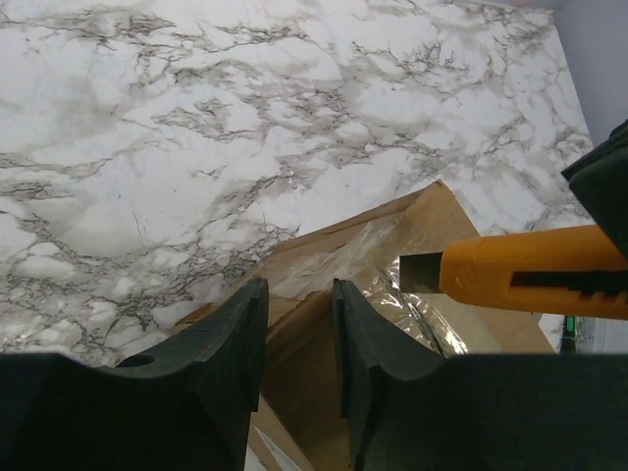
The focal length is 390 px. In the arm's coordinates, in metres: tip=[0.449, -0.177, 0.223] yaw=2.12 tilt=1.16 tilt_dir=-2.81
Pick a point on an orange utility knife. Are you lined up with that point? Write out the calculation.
Orange utility knife: pixel (530, 281)
Where the gripper would land if lowered straight down: (202, 313)
Offset right in the picture ≈ 0.036 m
Offset up in the picture ≈ -0.003 m
Picture right, in the arm's axes = (cos(yaw), sin(yaw)) = (cos(2.12), sin(2.12)) = (-0.522, 0.853)
Picture up, in the arm's axes = (-sin(yaw), cos(yaw)) = (-0.853, -0.522)
Move = offset right × picture right + offset up × picture up = 0.036 × (-0.522, 0.853) + (-0.003) × (-0.853, -0.522) = (-0.016, 0.032) m
Goal = tip + move = (0.449, -0.177) + (-0.016, 0.032) = (0.433, -0.145) m
Length of the move = √((-0.016)² + 0.032²) = 0.036 m
Lined up (within 0.02 m)? 0.036 ≥ 0.02, so no
